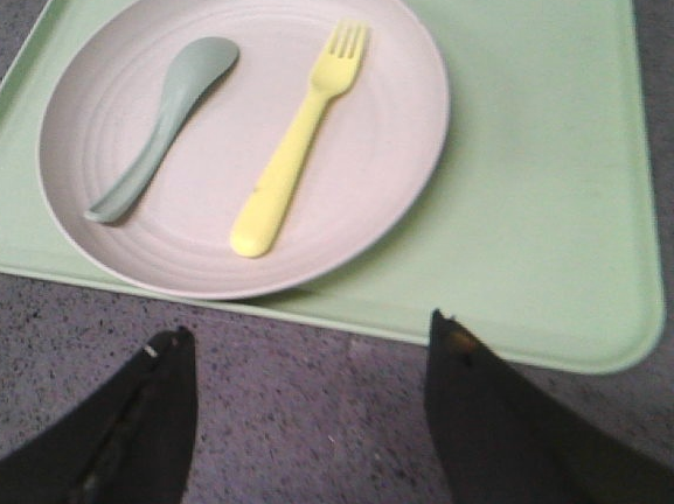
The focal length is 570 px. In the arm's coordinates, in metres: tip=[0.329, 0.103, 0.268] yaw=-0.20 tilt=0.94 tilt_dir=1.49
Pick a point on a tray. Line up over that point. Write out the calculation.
Tray: pixel (527, 239)
Where the gripper would land: (374, 478)
Error right in the picture ≈ 0.083 m
Error up in the picture ≈ 0.102 m
Picture right, in the arm's axes = (cos(yaw), sin(yaw)) = (cos(-0.20), sin(-0.20)) = (0.980, -0.199)
Picture up, in the arm's axes = (-sin(yaw), cos(yaw)) = (0.199, 0.980)
Move = error right · picture right + error up · picture up = 0.083 · (0.980, -0.199) + 0.102 · (0.199, 0.980) = (0.102, 0.083) m
New position = tip + move = (0.329, 0.103) + (0.102, 0.083) = (0.431, 0.186) m
Distance to move = √(0.102² + 0.083²) = 0.132 m
Lined up to begin with (within 0.02 m)? 0.132 ≥ 0.02, so no
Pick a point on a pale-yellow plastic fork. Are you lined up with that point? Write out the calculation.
Pale-yellow plastic fork: pixel (259, 219)
Where the gripper would land: (374, 478)
Error right in the picture ≈ -0.047 m
Error up in the picture ≈ 0.123 m
Picture right, in the arm's axes = (cos(yaw), sin(yaw)) = (cos(-0.20), sin(-0.20)) = (0.980, -0.199)
Picture up, in the arm's axes = (-sin(yaw), cos(yaw)) = (0.199, 0.980)
Move = error right · picture right + error up · picture up = -0.047 · (0.980, -0.199) + 0.123 · (0.199, 0.980) = (-0.022, 0.130) m
New position = tip + move = (0.329, 0.103) + (-0.022, 0.130) = (0.307, 0.233) m
Distance to move = √((-0.022)² + 0.130²) = 0.132 m
Lined up (within 0.02 m)? 0.132 ≥ 0.02, so no
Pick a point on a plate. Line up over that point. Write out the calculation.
Plate: pixel (374, 155)
Where the gripper would land: (374, 478)
Error right in the picture ≈ 0.015 m
Error up in the picture ≈ 0.160 m
Picture right, in the arm's axes = (cos(yaw), sin(yaw)) = (cos(-0.20), sin(-0.20)) = (0.980, -0.199)
Picture up, in the arm's axes = (-sin(yaw), cos(yaw)) = (0.199, 0.980)
Move = error right · picture right + error up · picture up = 0.015 · (0.980, -0.199) + 0.160 · (0.199, 0.980) = (0.047, 0.154) m
New position = tip + move = (0.329, 0.103) + (0.047, 0.154) = (0.376, 0.257) m
Distance to move = √(0.047² + 0.154²) = 0.161 m
Lined up to begin with (within 0.02 m)? 0.161 ≥ 0.02, so no
